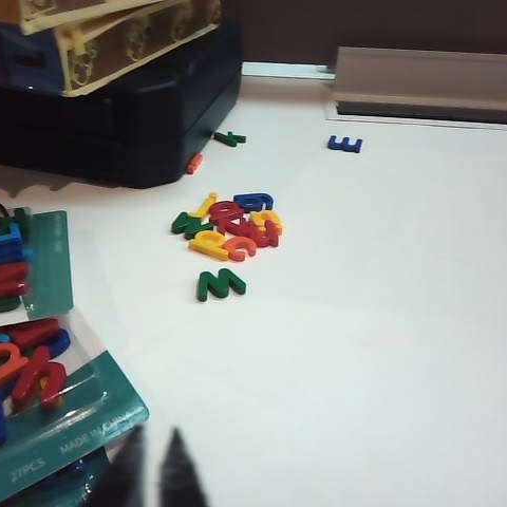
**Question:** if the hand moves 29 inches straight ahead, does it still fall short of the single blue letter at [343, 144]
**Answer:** no

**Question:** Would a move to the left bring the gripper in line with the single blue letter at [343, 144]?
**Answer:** no

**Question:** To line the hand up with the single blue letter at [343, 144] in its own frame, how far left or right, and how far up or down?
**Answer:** right 5.8 inches, down 2.3 inches

